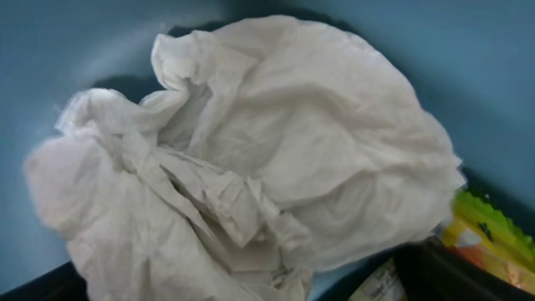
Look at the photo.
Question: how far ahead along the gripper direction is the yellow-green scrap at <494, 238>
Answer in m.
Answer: roughly 0.006 m

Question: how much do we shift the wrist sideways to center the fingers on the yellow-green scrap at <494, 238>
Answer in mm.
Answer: 86 mm right

